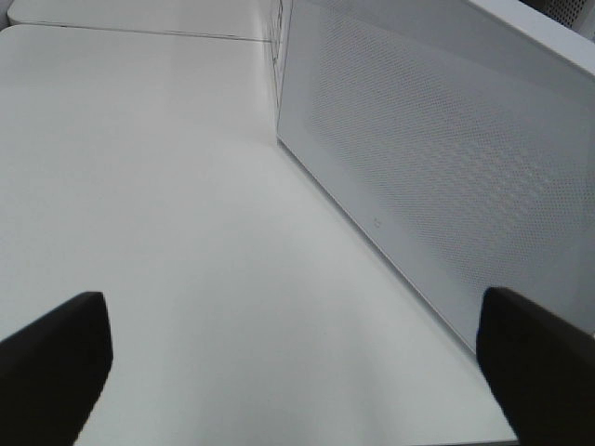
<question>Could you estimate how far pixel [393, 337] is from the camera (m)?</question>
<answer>About 0.397 m from the camera.</answer>
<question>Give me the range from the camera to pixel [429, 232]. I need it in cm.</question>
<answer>Pixel [429, 232] sits about 38.1 cm away.</answer>
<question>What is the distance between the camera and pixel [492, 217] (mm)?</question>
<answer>It's about 320 mm away.</answer>
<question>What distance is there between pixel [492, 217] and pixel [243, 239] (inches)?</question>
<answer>It comes to 9.0 in.</answer>
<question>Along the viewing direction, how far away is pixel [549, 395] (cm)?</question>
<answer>Close to 9.3 cm.</answer>
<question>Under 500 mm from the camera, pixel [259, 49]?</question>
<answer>no</answer>
